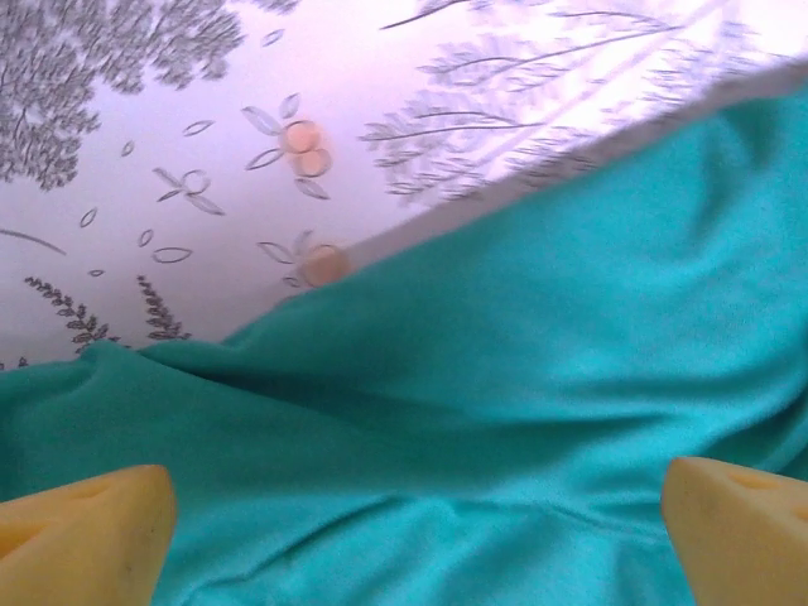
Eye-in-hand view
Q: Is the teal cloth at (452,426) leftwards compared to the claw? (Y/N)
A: N.
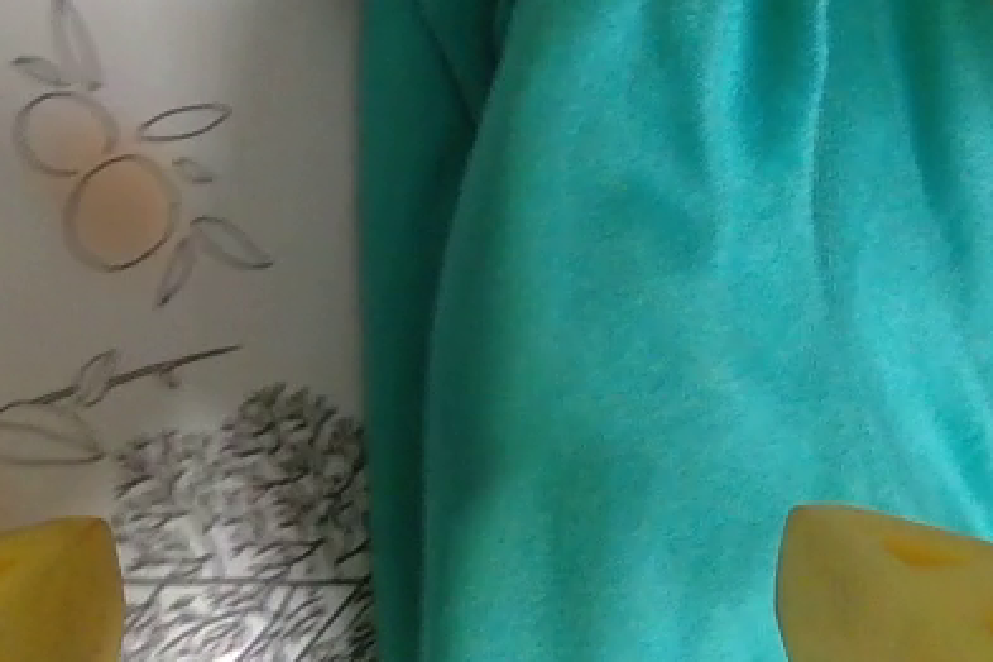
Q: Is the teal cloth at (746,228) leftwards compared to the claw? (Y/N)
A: N.
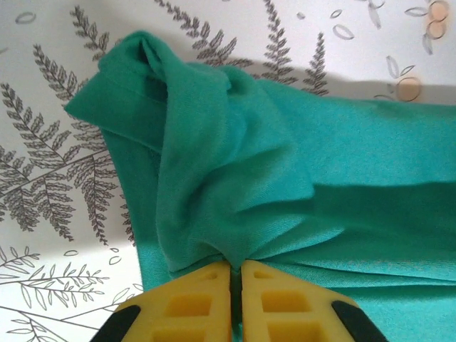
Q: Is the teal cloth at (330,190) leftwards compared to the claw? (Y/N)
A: N.
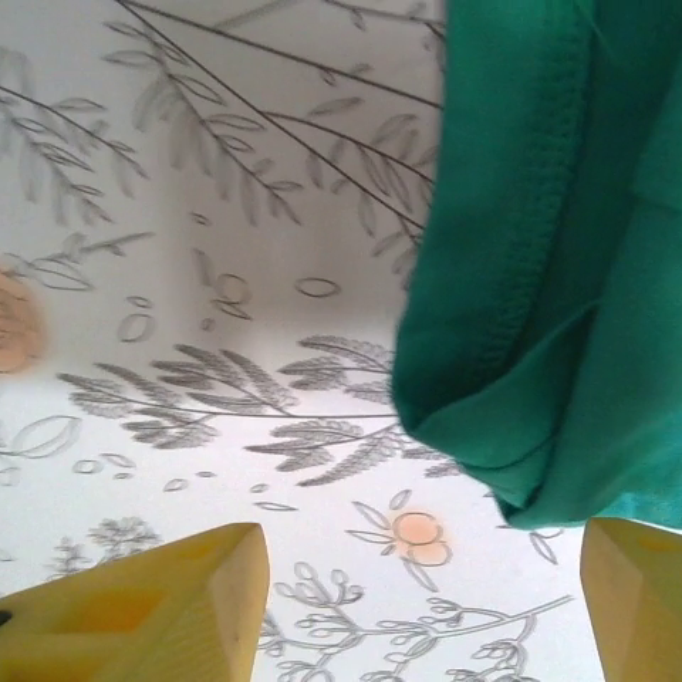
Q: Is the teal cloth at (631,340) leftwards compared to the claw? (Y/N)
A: N.
